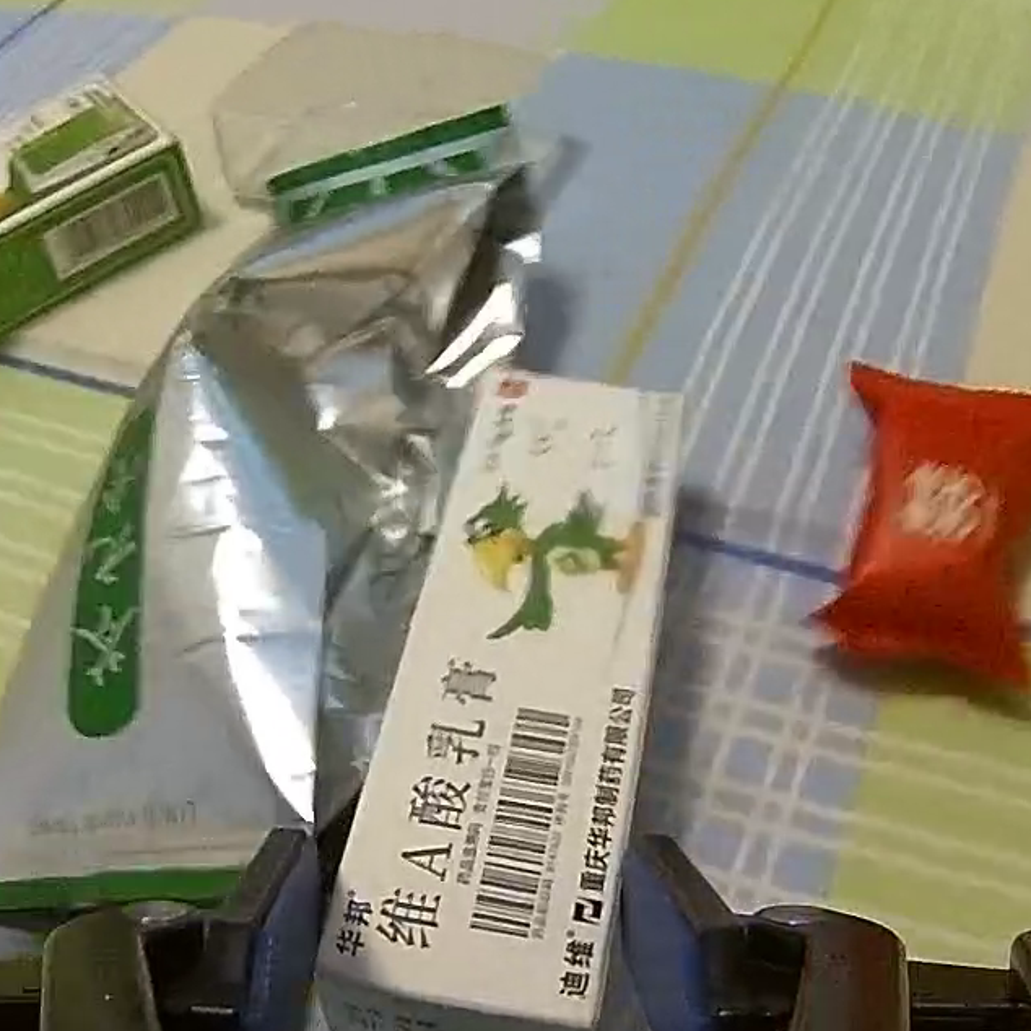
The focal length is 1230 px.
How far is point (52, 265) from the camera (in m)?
0.30
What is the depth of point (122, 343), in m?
0.30
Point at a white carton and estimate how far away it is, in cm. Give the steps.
Location: (477, 880)
Endpoints: (390, 693), (643, 742)
Size in pixels = sqrt((643 - 390)^2 + (742 - 693)^2) = 258 px
Actual size: about 3.0 cm
Depth = focal length * actual size / size in pixels = 1230 * 3.0 / 258 = 14.3 cm
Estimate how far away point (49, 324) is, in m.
0.31
